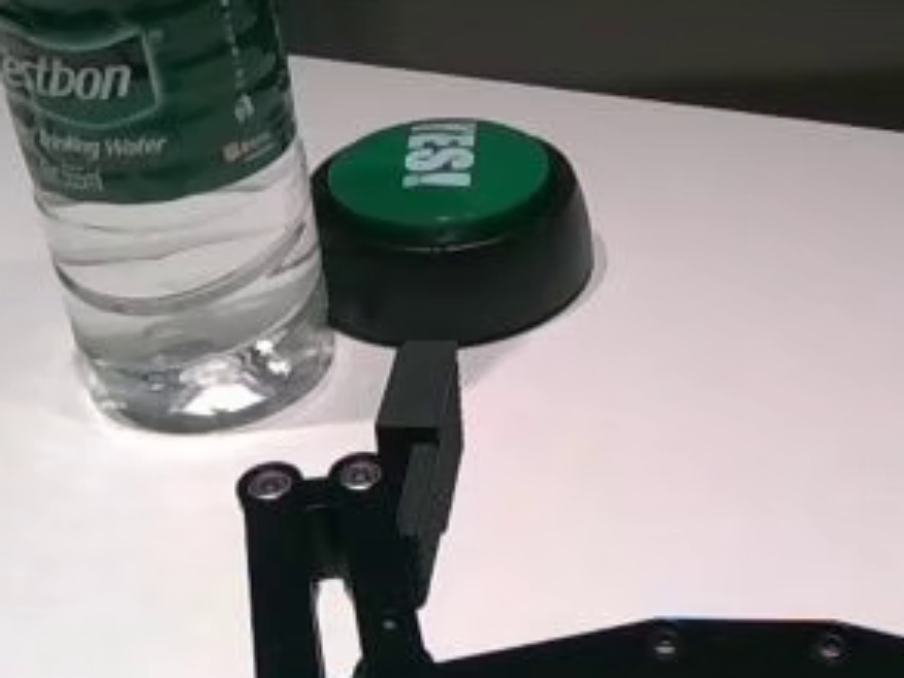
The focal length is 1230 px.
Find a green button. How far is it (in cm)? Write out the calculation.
Position in the image: (438, 178)
Endpoints: (329, 182), (546, 182)
Size in pixels = 546 - 329 = 217 px
Real size ≈ 6.3 cm
Depth = focal length * real size / size in pixels = 1230 * 6.3 / 217 = 35.7 cm
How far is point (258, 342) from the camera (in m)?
0.306
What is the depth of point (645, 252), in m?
0.386
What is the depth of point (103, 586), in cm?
26.7
